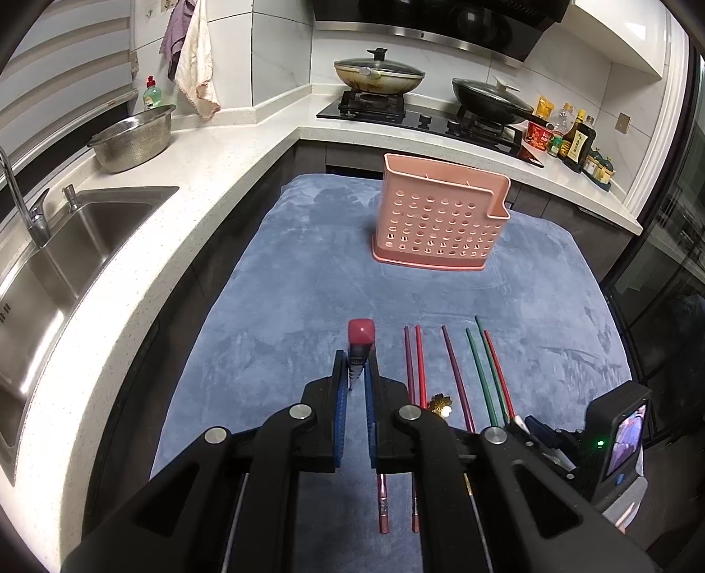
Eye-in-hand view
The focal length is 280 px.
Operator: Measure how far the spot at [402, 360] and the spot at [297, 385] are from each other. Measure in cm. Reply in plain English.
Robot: The actual distance between the spot at [402, 360] and the spot at [297, 385] is close to 12.3 cm.
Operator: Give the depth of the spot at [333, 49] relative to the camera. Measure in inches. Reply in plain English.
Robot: The spot at [333, 49] is at a depth of 35.3 in.
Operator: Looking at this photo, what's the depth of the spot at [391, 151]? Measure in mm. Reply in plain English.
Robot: In camera coordinates, the spot at [391, 151] has a depth of 701 mm.
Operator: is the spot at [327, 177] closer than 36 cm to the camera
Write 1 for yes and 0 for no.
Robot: 0
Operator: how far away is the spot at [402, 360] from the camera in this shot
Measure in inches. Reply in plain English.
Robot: The camera sees the spot at [402, 360] at a depth of 12.2 in.
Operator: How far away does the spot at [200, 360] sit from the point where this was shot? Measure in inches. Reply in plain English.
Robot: In this image, the depth of the spot at [200, 360] is roughly 11.3 in.
